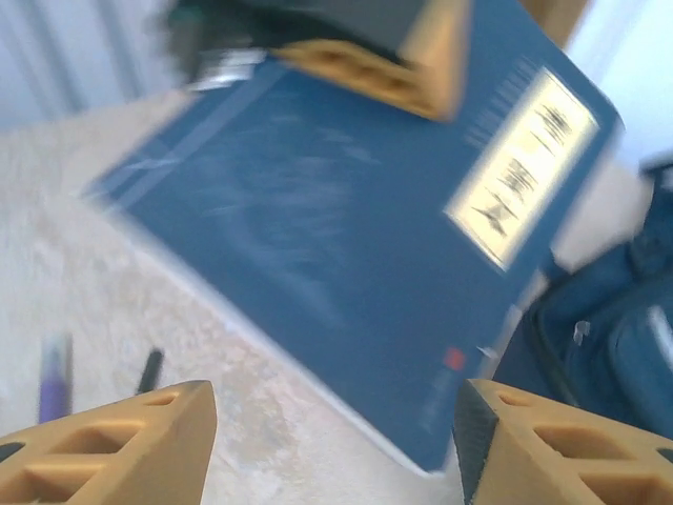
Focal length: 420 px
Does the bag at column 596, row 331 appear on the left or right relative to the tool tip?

Going by the photo, right.

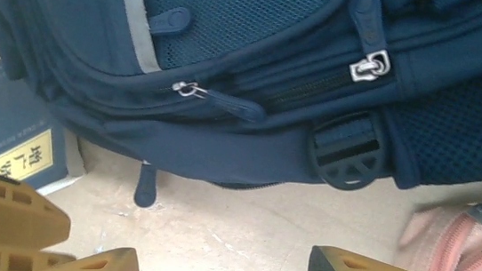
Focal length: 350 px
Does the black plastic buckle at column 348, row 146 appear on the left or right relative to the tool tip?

Going by the photo, right.

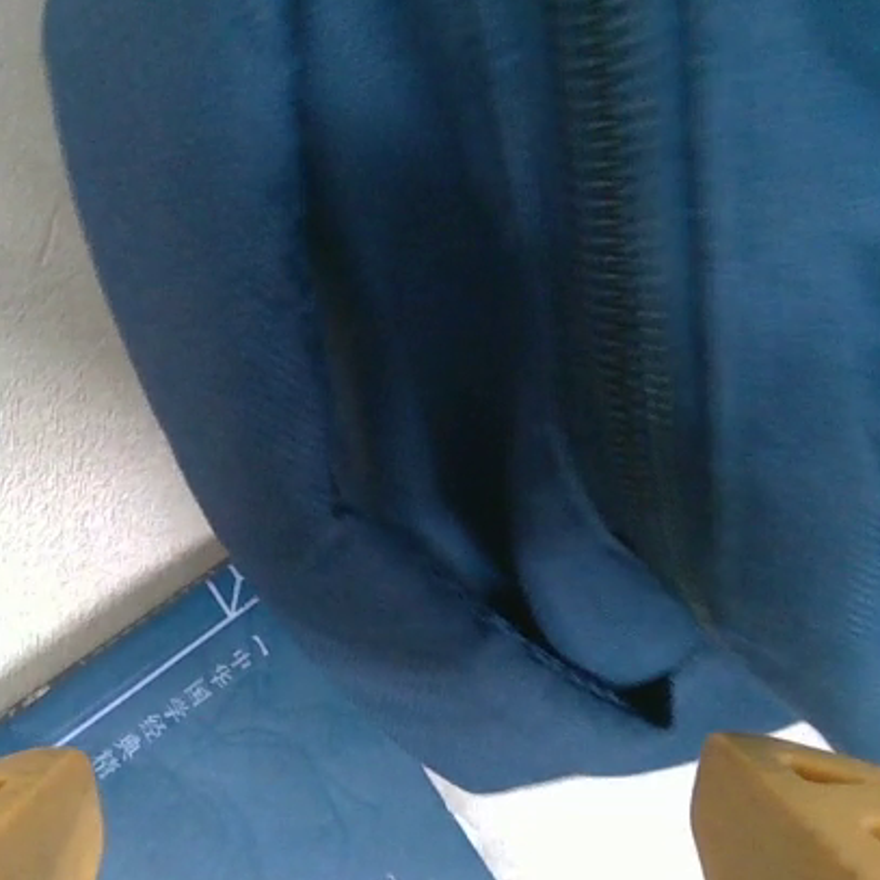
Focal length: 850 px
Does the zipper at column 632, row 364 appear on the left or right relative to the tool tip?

Going by the photo, right.

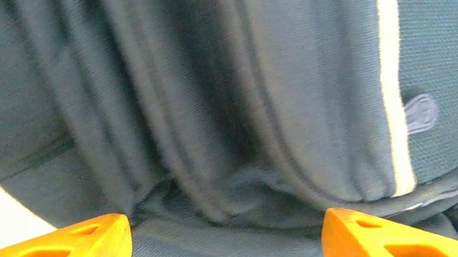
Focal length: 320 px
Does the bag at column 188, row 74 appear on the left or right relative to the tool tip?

Going by the photo, left.

